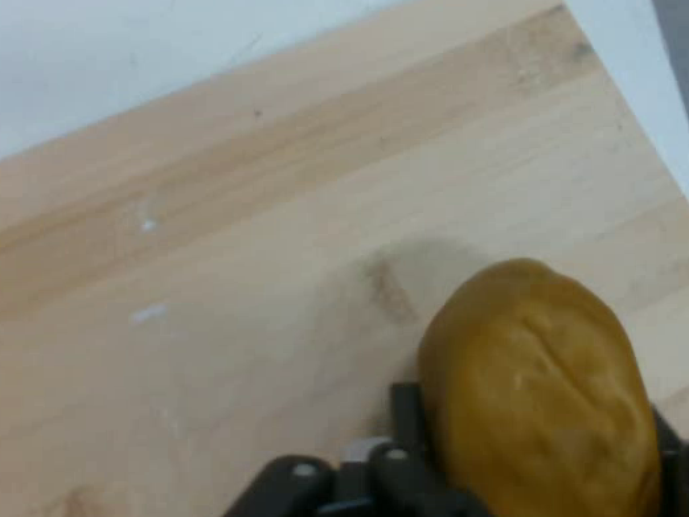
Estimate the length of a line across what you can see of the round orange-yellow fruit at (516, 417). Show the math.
True size ≈ 4.0 cm
Opposite edges: (434, 438), (643, 386)
Apparent size = sqrt((643 - 434)^2 + (438 - 386)^2) = 215 px
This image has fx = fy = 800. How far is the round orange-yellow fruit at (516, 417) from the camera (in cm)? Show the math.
Distance = focal length * true size / apparent size = 800 * 4.0 / 215 = 14.9 cm
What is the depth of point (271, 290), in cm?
22.2
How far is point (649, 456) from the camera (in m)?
0.141
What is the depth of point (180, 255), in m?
0.222
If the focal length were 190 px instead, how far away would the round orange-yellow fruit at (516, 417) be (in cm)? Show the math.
Distance = focal length * true size / apparent size = 190 * 4.0 / 215 = 3.5 cm
